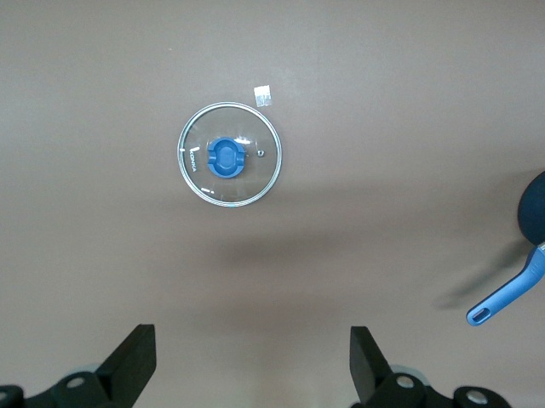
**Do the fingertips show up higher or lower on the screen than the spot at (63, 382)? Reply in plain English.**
The fingertips are higher in the image.

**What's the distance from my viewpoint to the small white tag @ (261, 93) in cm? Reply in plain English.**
It's 52.2 cm away.

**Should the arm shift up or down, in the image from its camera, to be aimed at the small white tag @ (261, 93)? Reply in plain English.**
Head up to aim at the small white tag @ (261, 93).

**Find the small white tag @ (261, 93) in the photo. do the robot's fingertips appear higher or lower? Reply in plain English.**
The robot's fingertips are lower in the photo.

